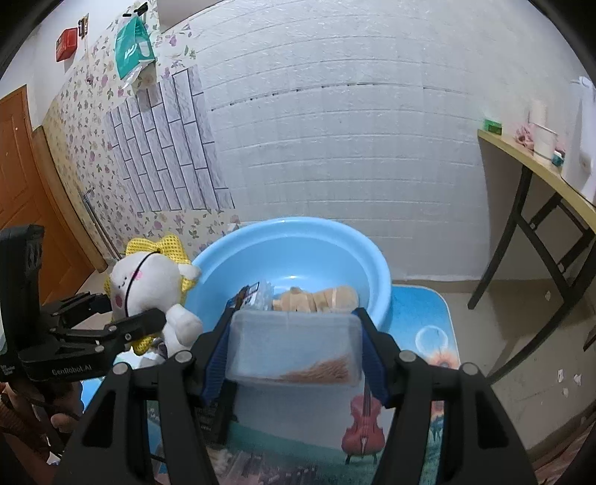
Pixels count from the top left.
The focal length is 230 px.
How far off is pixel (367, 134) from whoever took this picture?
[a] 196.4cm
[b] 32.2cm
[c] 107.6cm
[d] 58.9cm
[d] 58.9cm
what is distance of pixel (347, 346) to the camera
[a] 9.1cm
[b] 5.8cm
[a] 9.1cm
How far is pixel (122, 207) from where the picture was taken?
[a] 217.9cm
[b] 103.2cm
[b] 103.2cm
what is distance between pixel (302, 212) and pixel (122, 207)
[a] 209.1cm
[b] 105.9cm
[b] 105.9cm
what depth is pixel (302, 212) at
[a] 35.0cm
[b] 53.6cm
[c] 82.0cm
[c] 82.0cm
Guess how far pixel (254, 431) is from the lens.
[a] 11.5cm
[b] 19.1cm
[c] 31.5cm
[b] 19.1cm
